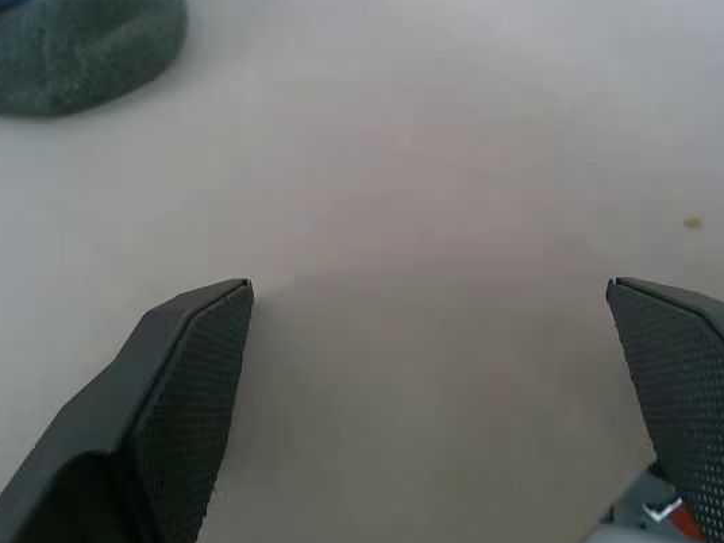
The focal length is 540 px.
The camera is separated from the dark green sock seen at (64,50) by 5.2 inches.
Pixel (531,538) and the dark green sock seen at (64,50) sit about 5.9 inches from each other.
Relative to pixel (531,538), pixel (403,326) is further back by 0.8 inches.
From the viewpoint of this photo, pixel (657,289) is 3.3 inches away.
